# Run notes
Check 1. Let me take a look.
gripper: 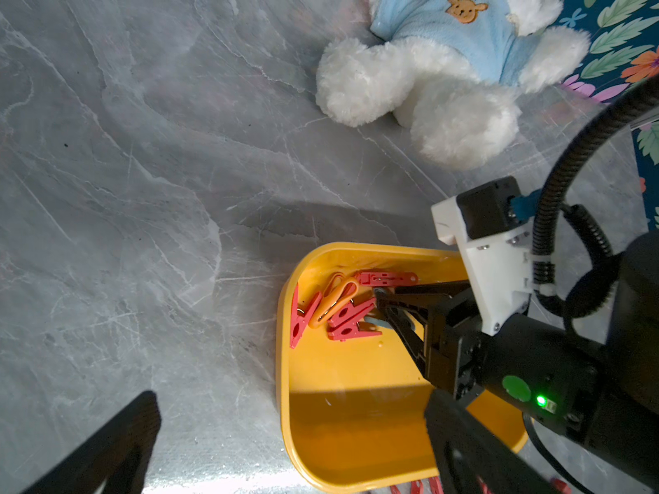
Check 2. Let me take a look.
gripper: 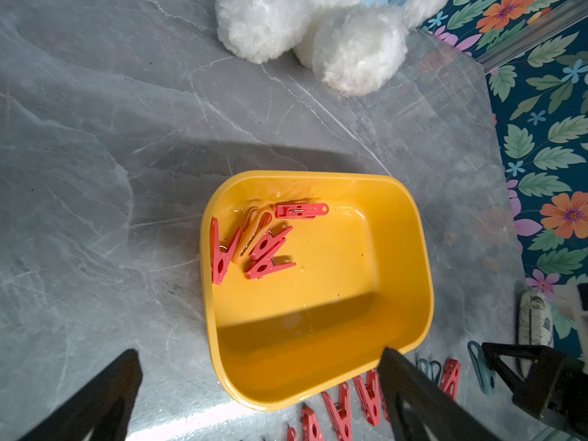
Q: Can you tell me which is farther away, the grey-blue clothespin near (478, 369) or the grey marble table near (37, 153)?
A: grey-blue clothespin
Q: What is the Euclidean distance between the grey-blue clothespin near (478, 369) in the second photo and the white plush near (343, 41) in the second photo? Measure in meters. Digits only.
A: 0.479
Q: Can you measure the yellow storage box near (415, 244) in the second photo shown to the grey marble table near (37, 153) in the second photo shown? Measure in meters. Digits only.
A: 0.350
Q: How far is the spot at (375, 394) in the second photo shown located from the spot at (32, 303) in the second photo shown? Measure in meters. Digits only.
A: 0.336
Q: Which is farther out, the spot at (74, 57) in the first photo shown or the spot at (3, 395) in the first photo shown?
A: spot at (74, 57) in the first photo shown
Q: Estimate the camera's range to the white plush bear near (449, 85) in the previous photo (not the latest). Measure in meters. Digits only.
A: 0.236
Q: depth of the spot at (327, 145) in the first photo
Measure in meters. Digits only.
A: 0.308
